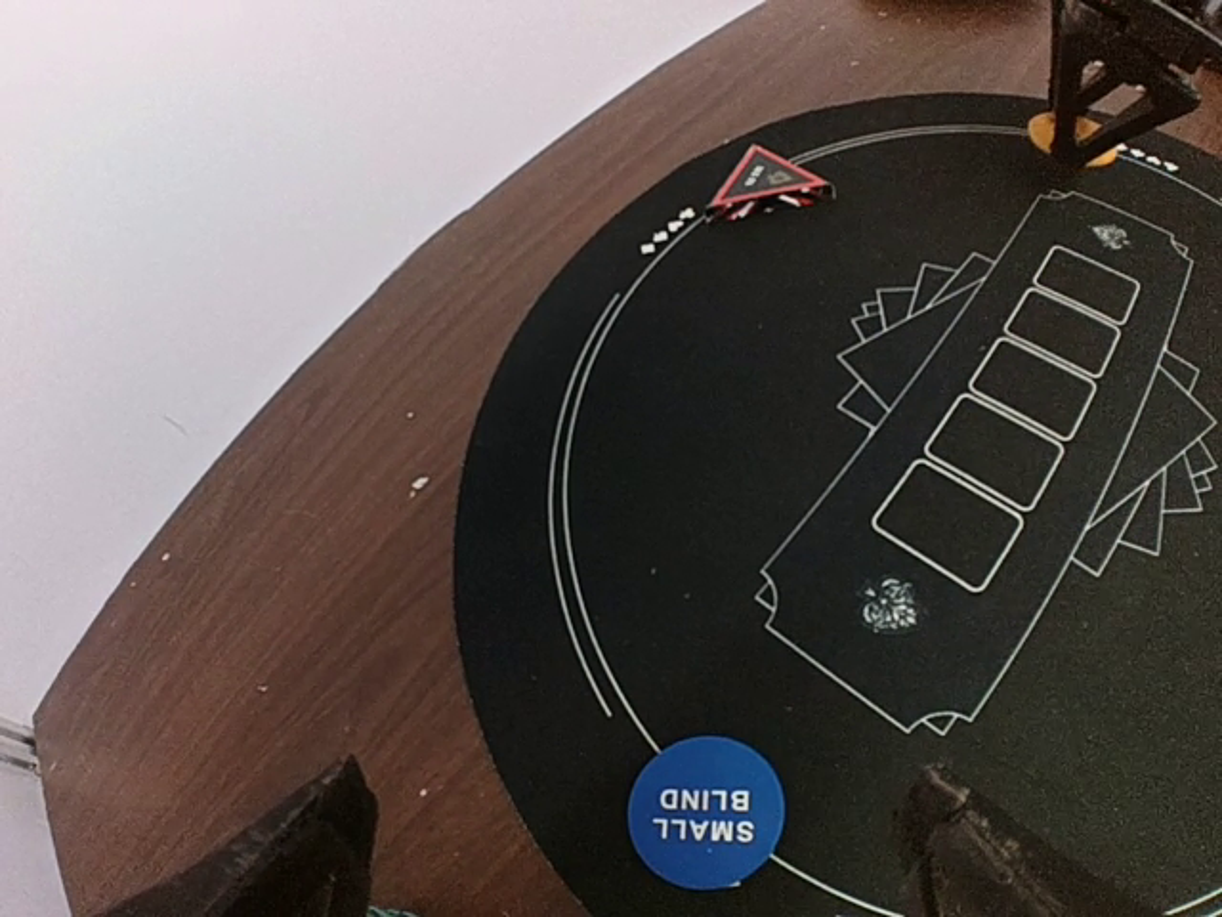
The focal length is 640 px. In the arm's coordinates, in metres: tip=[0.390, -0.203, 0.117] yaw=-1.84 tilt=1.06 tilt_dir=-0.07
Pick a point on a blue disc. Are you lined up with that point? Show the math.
Blue disc: pixel (707, 803)
Where the gripper would land if lowered straight down: (745, 834)
Gap right in the picture ≈ -0.011 m
Gap up in the picture ≈ 0.010 m
Picture right, in the arm's axes = (cos(yaw), sin(yaw)) = (cos(-1.84), sin(-1.84)) = (-0.266, -0.964)
Picture up, in the arm's axes = (-sin(yaw), cos(yaw)) = (0.964, -0.266)
Move = gap right · picture right + gap up · picture up = -0.011 · (-0.266, -0.964) + 0.010 · (0.964, -0.266) = (0.013, 0.008) m
New position = tip + move = (0.390, -0.203) + (0.013, 0.008) = (0.403, -0.195) m
Length of the move = √(0.013² + 0.008²) = 0.015 m
Lined up (within 0.02 m)? 0.015 < 0.02, so yes
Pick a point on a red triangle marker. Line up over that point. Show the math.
Red triangle marker: pixel (766, 180)
Where the gripper would land if lowered straight down: (745, 834)
Gap right in the picture ≈ 0.043 m
Gap up in the picture ≈ 0.298 m
Picture right, in the arm's axes = (cos(yaw), sin(yaw)) = (cos(-1.84), sin(-1.84)) = (-0.266, -0.964)
Picture up, in the arm's axes = (-sin(yaw), cos(yaw)) = (0.964, -0.266)
Move = gap right · picture right + gap up · picture up = 0.043 · (-0.266, -0.964) + 0.298 · (0.964, -0.266) = (0.276, -0.121) m
New position = tip + move = (0.390, -0.203) + (0.276, -0.121) = (0.666, -0.324) m
Length of the move = √(0.276² + (-0.121)²) = 0.301 m
Lined up to begin with (within 0.02 m)? 0.301 ≥ 0.02, so no
